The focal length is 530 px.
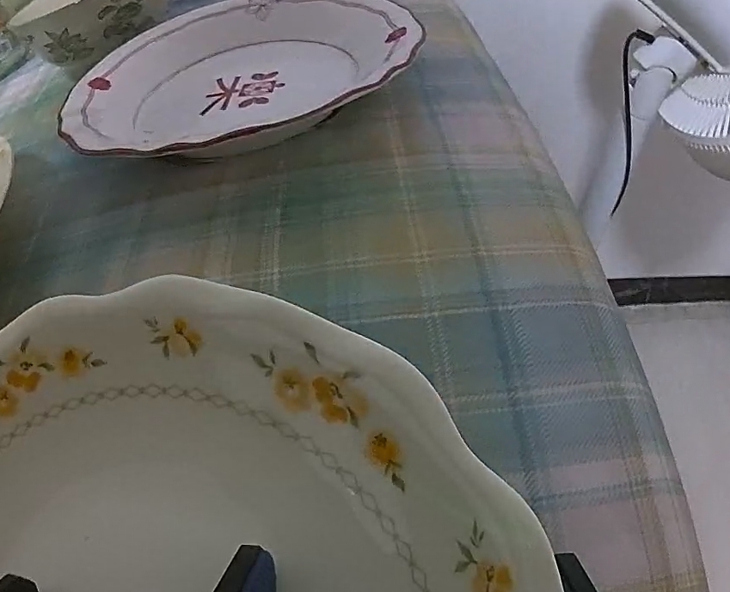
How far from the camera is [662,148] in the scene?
2.284ft

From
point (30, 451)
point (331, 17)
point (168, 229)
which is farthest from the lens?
point (331, 17)

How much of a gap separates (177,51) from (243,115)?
0.090 meters

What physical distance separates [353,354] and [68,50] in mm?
306

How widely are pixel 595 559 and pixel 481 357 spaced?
2.60 inches

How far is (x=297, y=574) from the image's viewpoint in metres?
0.108

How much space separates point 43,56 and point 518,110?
11.68 inches

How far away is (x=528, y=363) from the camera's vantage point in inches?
5.88

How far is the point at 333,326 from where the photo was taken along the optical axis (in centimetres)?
11.6

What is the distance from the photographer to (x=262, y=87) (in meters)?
0.253

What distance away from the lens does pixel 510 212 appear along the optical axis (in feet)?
0.619

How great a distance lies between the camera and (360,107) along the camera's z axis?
0.240 meters

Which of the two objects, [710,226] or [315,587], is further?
[710,226]

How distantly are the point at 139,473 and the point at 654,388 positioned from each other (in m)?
1.011

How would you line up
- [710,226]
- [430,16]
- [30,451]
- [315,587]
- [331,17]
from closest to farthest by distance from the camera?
[315,587] < [30,451] < [331,17] < [430,16] < [710,226]

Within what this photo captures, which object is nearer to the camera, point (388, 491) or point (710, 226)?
point (388, 491)

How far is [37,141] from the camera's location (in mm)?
274

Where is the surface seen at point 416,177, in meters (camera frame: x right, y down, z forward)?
(0.019, -0.047, 0.204)

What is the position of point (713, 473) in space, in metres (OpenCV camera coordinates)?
(0.657, 0.301, 0.798)

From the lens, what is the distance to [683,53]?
396 millimetres

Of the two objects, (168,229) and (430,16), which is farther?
(430,16)

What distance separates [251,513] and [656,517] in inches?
4.21

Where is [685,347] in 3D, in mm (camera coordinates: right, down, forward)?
(668, 76, 964)
